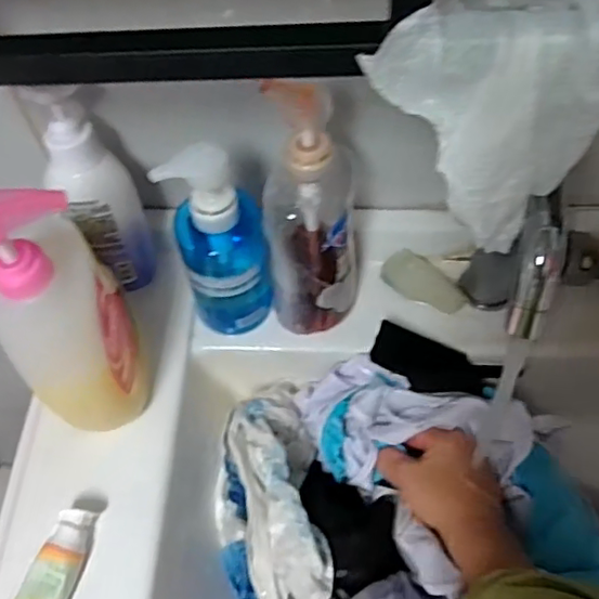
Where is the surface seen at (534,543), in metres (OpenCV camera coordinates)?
(0.178, 0.185, 0.503)

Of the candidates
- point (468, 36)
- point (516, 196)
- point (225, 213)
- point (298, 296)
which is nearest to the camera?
point (468, 36)

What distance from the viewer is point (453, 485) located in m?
0.50

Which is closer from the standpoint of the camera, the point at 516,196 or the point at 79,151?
the point at 516,196

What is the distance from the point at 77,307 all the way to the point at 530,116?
285 millimetres

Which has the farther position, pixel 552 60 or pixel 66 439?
pixel 66 439

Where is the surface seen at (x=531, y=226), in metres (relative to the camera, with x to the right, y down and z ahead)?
(0.134, -0.042, 0.382)

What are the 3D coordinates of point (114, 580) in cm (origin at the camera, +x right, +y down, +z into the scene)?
(-13.6, 20.5, 47.1)

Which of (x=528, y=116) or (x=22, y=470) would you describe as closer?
(x=528, y=116)

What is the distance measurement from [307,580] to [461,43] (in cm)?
35.3

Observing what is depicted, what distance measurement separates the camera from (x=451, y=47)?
1.010ft

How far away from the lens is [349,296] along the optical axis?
0.57m

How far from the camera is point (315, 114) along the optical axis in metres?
0.41

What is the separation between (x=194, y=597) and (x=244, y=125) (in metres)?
0.38

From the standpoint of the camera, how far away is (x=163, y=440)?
1.728 ft

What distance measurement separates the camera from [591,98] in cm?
32.2

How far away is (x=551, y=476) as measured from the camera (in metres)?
0.53

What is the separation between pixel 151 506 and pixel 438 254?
1.093ft

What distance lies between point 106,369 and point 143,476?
0.364 ft

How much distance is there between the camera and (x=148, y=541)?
486mm

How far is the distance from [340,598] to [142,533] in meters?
0.15

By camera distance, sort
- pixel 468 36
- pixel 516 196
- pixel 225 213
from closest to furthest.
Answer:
pixel 468 36 < pixel 516 196 < pixel 225 213

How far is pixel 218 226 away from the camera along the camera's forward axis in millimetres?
484
